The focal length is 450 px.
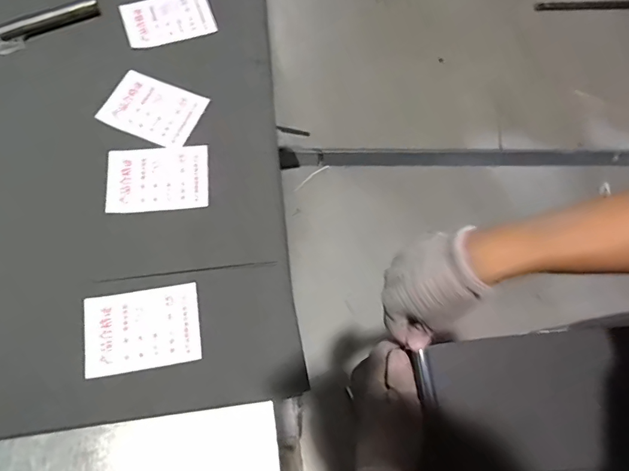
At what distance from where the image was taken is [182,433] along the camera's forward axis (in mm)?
465

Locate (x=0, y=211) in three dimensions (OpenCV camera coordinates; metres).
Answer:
(-0.299, -0.022, 0.444)

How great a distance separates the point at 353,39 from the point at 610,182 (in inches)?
42.77

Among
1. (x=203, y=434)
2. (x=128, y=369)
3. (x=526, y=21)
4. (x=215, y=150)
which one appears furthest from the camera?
(x=526, y=21)

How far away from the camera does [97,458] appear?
1.492 feet

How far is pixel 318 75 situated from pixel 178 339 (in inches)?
65.76

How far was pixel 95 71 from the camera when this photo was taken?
0.540 meters

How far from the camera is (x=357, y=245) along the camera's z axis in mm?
1518

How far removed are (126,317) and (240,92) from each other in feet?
0.938

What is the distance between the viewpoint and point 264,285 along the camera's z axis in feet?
1.479

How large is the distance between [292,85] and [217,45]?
57.03 inches

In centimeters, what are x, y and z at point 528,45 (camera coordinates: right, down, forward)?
(85.7, -75.8, 180.7)

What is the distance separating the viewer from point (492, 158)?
5.041 ft

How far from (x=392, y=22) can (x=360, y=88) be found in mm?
271

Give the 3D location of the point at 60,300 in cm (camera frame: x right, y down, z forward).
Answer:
(-24.5, 6.3, 44.4)

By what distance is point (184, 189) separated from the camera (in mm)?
496

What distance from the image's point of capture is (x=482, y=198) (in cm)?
156.9

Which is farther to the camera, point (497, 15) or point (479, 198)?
point (497, 15)

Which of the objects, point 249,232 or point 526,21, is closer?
point 249,232

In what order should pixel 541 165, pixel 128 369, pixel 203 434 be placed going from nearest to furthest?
pixel 128 369
pixel 203 434
pixel 541 165

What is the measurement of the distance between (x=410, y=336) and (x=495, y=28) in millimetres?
1806

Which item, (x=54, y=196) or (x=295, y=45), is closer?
(x=54, y=196)

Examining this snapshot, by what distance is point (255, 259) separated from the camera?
0.461 m
